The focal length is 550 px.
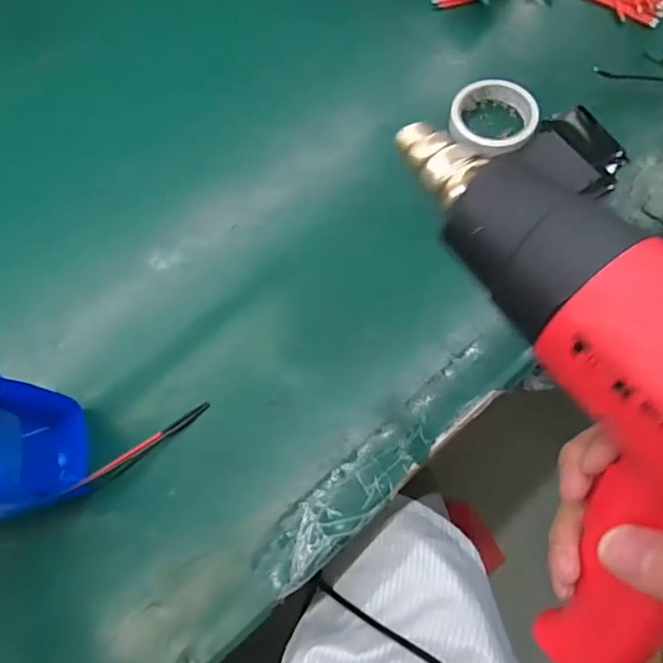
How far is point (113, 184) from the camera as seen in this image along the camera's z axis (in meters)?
0.741

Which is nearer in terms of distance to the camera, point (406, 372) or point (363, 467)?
point (363, 467)

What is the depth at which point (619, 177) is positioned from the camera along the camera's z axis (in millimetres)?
577

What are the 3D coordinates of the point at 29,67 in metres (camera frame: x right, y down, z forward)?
(-0.376, -0.328, 0.683)

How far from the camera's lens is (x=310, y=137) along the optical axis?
2.465 feet

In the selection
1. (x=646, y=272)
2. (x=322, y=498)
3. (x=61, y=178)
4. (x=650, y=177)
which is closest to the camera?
(x=646, y=272)

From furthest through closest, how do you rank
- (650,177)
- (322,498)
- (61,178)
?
1. (61,178)
2. (650,177)
3. (322,498)

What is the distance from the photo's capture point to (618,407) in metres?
0.201

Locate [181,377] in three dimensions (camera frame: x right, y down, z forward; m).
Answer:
(-0.212, 0.065, 0.777)

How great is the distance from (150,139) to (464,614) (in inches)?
26.28

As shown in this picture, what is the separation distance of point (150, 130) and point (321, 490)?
533mm

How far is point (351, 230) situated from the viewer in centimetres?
77.8

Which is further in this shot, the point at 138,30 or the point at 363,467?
the point at 138,30

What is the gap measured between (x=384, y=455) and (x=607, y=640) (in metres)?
0.247

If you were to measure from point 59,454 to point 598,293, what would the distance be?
1.564 ft

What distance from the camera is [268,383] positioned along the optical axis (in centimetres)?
80.1

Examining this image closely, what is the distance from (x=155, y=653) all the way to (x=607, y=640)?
359mm

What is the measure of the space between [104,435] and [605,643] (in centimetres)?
64.9

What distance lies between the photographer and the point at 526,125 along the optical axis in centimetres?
59.6

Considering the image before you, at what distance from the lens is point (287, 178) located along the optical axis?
0.767m

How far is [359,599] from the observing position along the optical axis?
49.1 centimetres

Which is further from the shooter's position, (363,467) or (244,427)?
(244,427)

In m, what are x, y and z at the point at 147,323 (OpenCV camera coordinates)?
(-0.258, -0.011, 0.771)
